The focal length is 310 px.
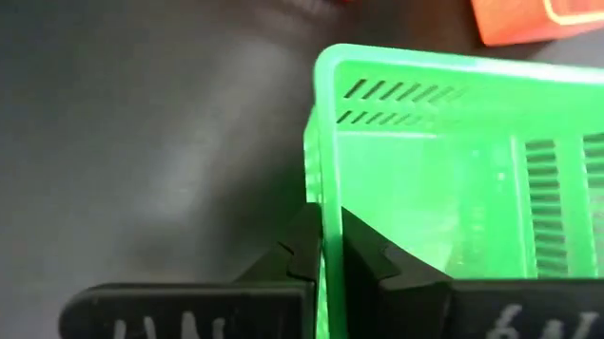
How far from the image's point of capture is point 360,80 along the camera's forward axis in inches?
4.44

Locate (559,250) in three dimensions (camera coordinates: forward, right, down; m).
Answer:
(0.181, 0.150, 0.047)

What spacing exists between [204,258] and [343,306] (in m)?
0.108

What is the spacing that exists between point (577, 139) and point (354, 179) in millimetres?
125

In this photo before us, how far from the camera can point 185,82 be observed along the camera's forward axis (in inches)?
6.90

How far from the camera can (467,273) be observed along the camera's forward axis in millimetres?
190

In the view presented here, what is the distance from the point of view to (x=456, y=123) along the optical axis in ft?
0.564

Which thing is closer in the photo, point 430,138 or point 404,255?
point 404,255

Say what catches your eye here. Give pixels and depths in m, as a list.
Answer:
- green basket (328,221): 0.087 m

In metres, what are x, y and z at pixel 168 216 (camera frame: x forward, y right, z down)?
(0.167, -0.071, 0.025)

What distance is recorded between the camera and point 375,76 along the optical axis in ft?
0.357

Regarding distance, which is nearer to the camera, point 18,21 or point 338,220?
point 338,220

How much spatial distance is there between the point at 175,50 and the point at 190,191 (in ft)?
0.263

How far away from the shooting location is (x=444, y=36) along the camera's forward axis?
221mm

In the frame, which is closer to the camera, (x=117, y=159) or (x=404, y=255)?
(x=404, y=255)

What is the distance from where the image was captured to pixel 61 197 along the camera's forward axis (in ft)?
0.512

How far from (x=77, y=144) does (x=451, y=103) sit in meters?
0.185

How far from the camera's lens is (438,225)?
0.187 m
